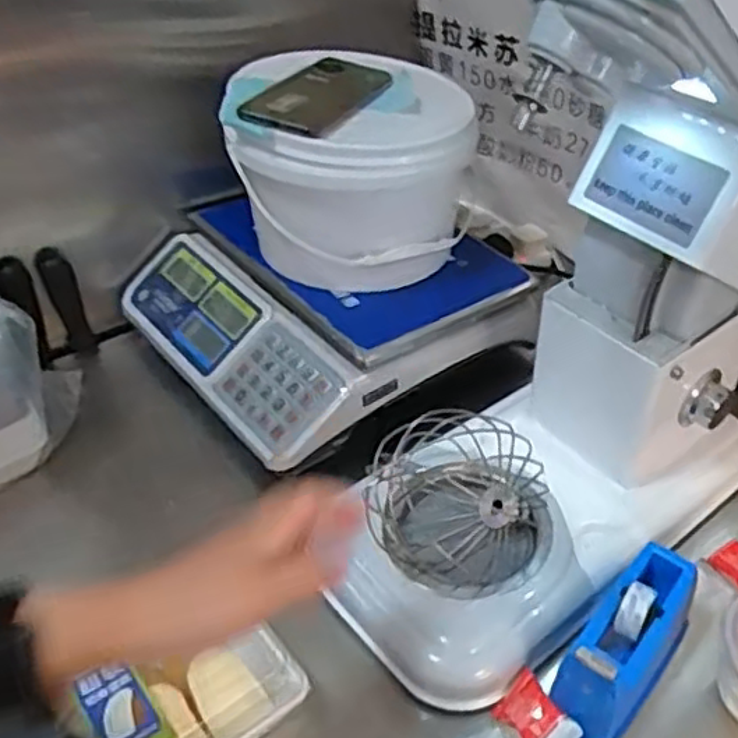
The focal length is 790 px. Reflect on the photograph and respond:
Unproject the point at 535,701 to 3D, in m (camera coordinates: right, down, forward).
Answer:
(0.123, 0.243, 0.557)

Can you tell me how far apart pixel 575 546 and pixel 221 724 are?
11.64 inches

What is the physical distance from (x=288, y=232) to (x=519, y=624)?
417mm

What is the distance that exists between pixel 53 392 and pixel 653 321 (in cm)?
58.5

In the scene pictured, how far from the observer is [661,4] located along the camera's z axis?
1.232 ft

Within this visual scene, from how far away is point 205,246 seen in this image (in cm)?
89.0

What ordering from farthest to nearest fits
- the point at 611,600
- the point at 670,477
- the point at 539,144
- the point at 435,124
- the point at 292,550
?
the point at 539,144 → the point at 435,124 → the point at 670,477 → the point at 611,600 → the point at 292,550

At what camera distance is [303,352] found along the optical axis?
76.1 cm

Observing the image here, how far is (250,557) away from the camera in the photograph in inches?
16.70

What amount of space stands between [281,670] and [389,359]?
11.29 inches

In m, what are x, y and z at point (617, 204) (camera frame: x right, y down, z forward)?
(0.189, -0.124, 0.575)

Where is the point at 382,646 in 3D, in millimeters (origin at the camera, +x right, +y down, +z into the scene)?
(13, 209, 591)

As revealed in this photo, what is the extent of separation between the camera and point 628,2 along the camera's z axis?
398mm

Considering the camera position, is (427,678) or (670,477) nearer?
(427,678)

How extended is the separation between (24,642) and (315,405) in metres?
0.378

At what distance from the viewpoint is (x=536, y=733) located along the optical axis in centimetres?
54.0

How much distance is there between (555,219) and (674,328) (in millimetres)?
422

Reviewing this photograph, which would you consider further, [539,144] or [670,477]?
[539,144]

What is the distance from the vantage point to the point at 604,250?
66.9cm

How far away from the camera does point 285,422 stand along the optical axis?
2.424 feet

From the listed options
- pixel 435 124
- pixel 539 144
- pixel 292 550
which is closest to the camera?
pixel 292 550

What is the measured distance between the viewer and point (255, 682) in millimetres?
553

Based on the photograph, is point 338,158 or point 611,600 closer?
point 611,600
